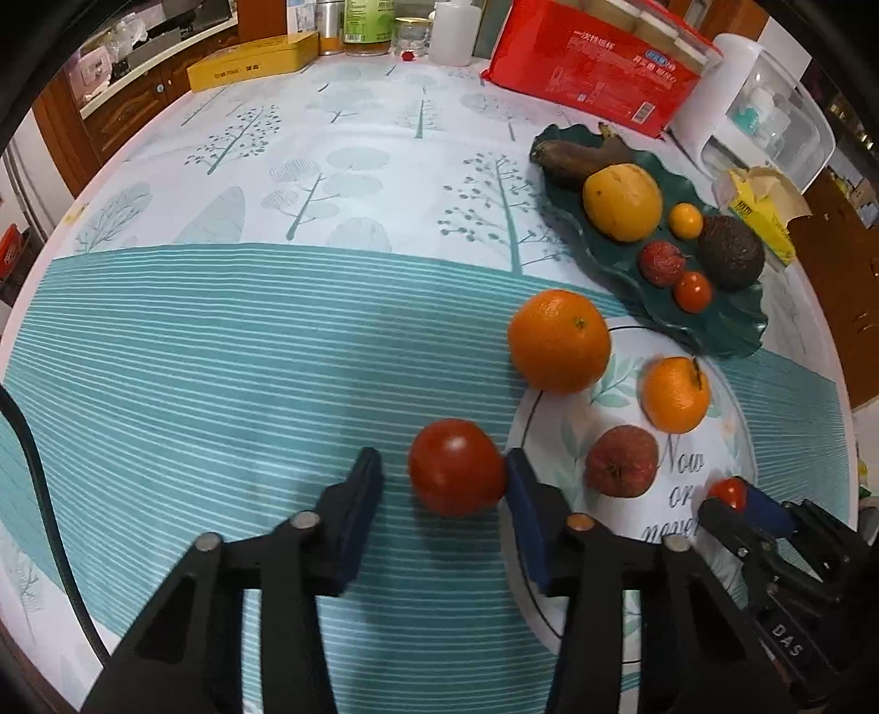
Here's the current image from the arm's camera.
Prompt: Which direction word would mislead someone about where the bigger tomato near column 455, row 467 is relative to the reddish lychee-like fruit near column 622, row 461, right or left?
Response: right

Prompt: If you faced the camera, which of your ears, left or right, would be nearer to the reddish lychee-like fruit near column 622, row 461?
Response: left

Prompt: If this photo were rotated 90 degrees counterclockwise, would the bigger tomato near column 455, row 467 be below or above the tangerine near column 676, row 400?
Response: below

